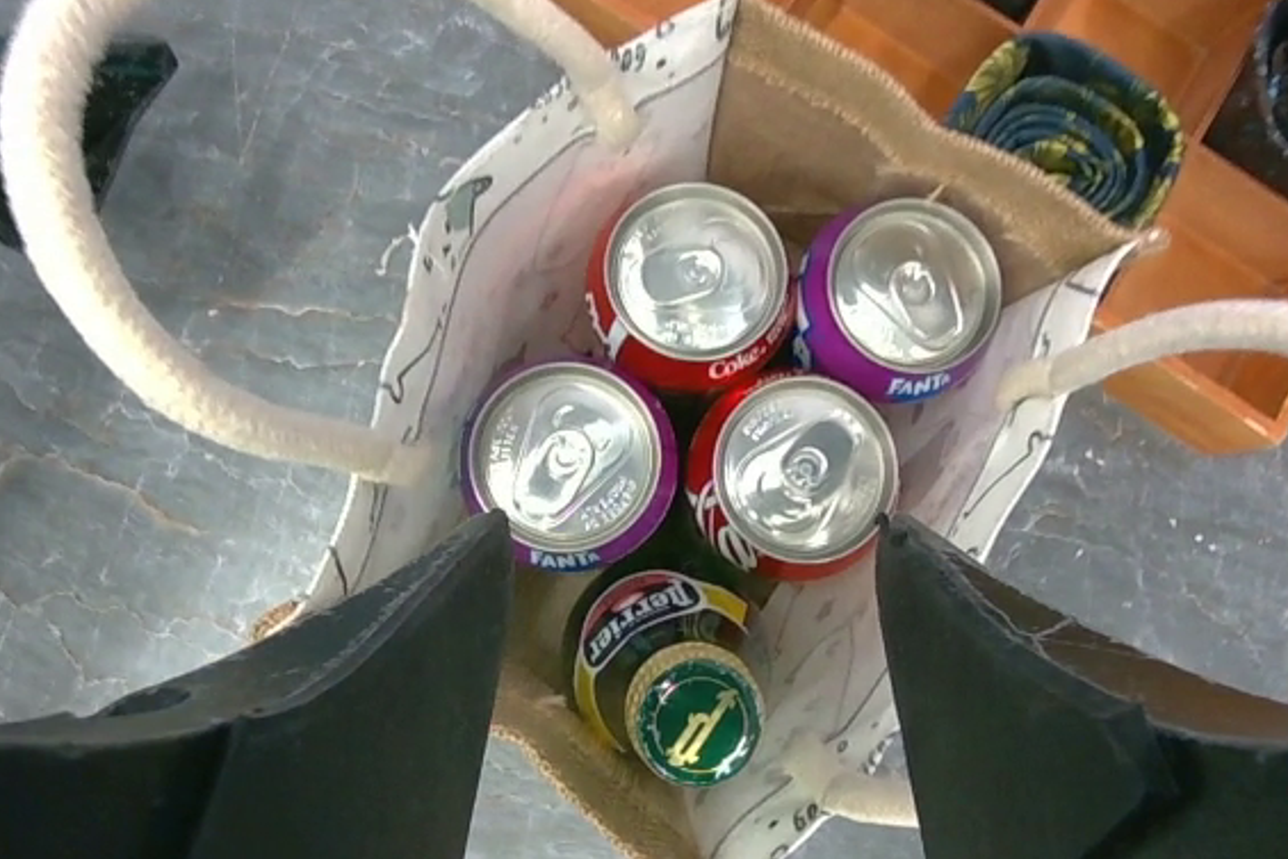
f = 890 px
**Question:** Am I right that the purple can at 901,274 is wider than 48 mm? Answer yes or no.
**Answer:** Yes

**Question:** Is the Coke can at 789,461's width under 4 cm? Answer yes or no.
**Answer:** No

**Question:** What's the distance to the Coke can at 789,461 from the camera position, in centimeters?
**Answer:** 25.6 cm

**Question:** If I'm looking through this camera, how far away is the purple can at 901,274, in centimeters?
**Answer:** 26.8 cm

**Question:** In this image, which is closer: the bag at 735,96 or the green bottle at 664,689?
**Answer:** The green bottle

